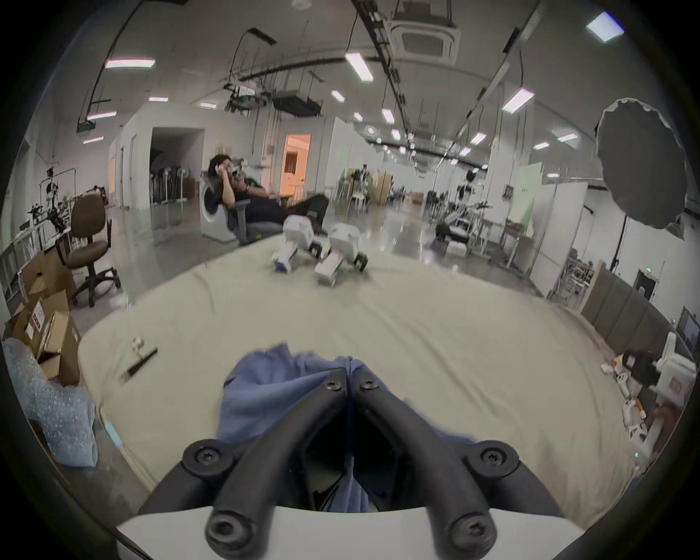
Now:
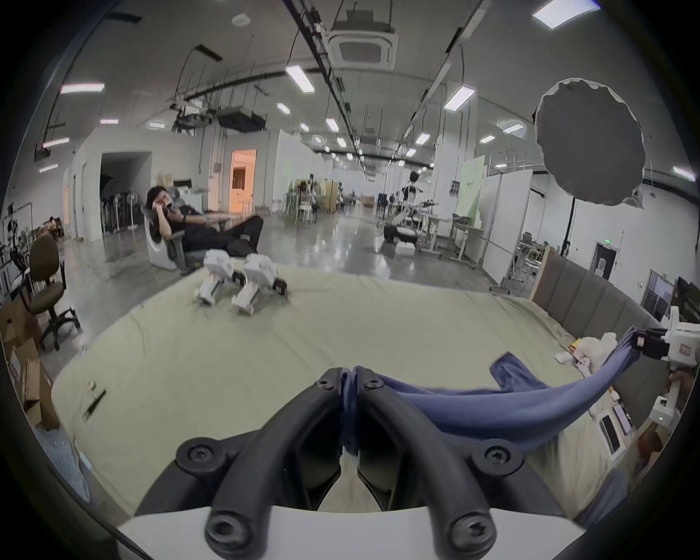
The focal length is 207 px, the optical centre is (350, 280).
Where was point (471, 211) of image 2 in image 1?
[524, 218]
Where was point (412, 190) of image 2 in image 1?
[468, 190]
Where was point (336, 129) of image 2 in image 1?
[391, 121]
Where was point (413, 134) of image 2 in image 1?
[468, 133]
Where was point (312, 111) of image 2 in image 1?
[368, 101]
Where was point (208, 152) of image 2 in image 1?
[261, 133]
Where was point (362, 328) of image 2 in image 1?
[445, 312]
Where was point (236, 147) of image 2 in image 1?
[290, 131]
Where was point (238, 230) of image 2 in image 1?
[303, 207]
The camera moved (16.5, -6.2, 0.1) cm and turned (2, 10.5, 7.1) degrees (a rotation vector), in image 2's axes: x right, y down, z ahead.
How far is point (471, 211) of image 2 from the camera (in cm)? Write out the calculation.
Same point in image 1: (524, 218)
Lens distortion: too large to triangulate
Depth ≈ 326.4 cm
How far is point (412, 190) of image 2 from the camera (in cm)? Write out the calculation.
Same point in image 1: (468, 190)
Lens distortion: too large to triangulate
Depth ≈ 362.4 cm
